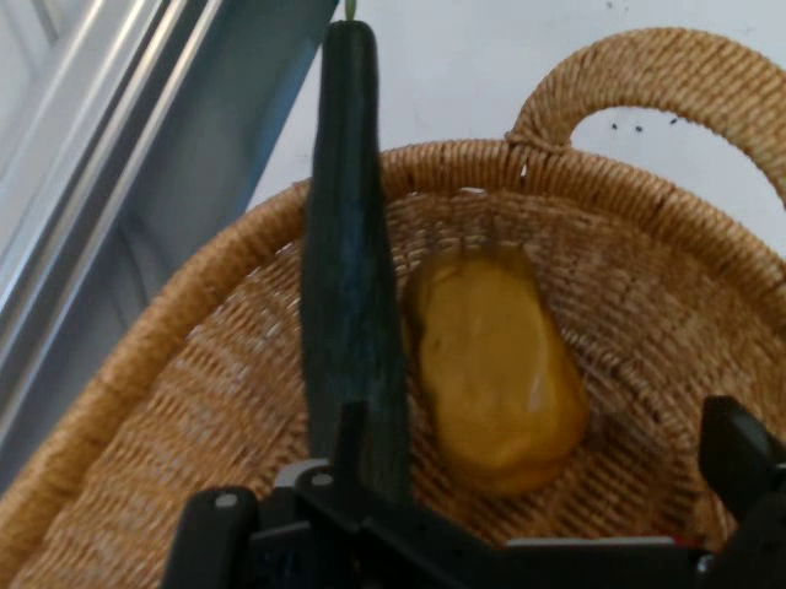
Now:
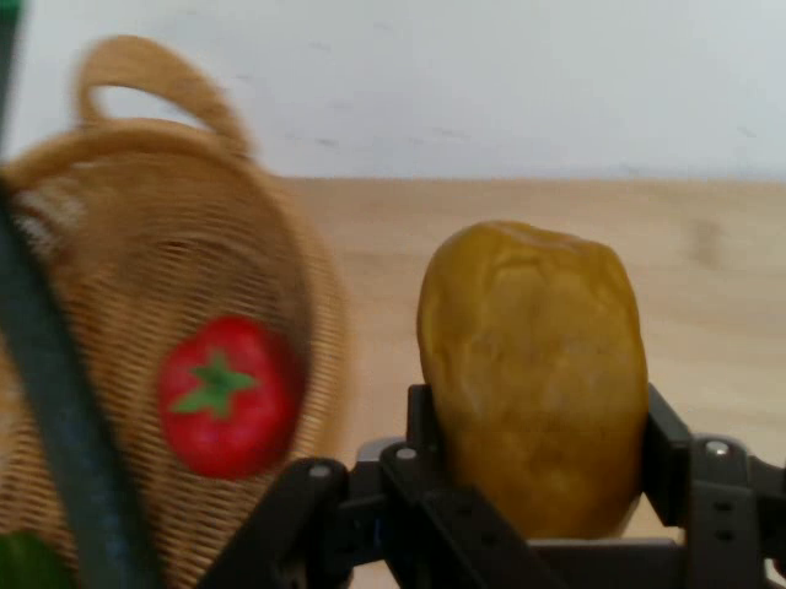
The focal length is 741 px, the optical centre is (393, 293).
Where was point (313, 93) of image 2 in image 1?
out of view
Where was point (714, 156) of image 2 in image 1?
out of view
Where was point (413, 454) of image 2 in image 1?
on the gripper
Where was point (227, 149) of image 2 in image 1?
out of view
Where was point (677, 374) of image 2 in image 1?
out of view
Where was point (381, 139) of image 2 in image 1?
out of view
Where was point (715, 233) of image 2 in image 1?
out of view
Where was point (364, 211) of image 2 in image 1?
out of view
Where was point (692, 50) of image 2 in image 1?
out of view
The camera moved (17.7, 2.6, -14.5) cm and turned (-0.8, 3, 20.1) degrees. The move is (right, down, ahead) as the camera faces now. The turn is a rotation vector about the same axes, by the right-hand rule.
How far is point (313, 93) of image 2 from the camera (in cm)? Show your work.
In image 1: out of view, so can't triangulate
Depth ≈ 46.3 cm
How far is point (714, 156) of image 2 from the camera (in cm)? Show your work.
In image 1: out of view, so can't triangulate
Depth ≈ 38.6 cm
